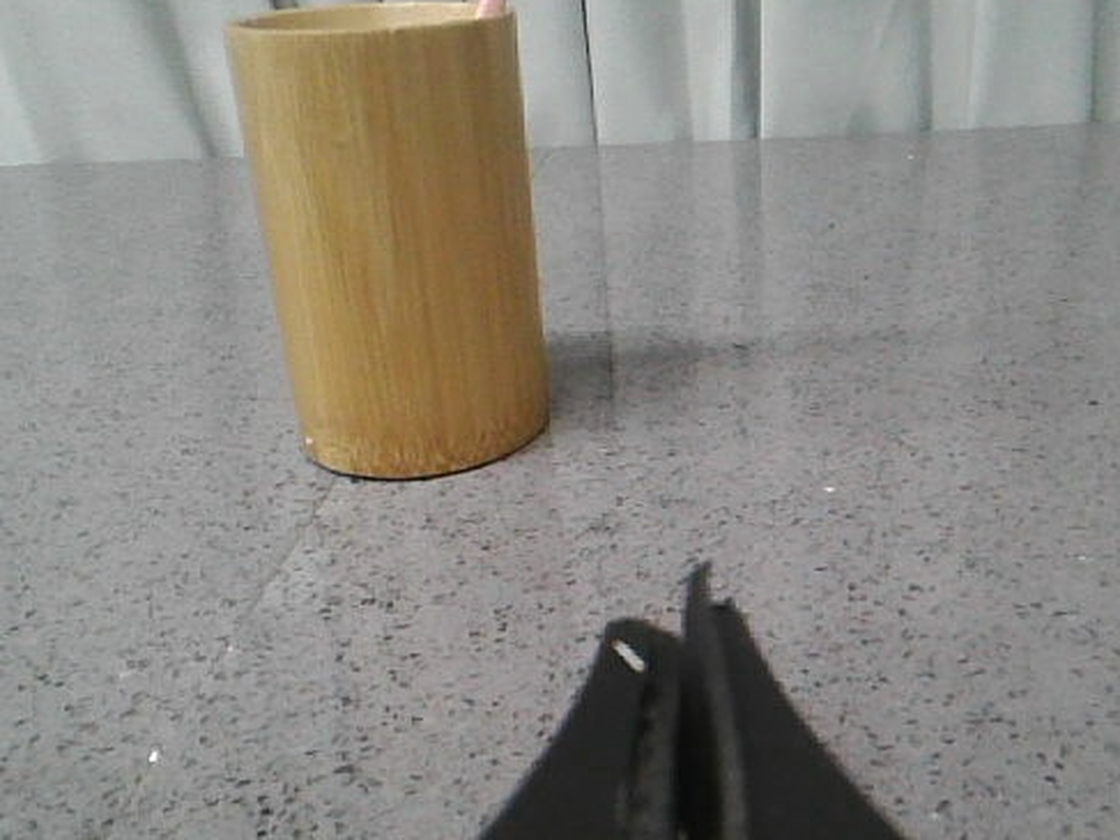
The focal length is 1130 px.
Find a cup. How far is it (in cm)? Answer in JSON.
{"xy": [382, 107], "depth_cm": 29.9}
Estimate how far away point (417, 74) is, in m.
0.299
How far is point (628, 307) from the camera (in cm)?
47.4
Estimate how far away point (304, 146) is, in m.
0.304
